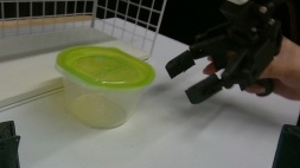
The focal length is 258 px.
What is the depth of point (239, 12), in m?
0.291
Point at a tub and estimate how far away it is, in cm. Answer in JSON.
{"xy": [105, 84], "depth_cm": 24.3}
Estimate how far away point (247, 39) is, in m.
0.304
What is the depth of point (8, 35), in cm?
41.6
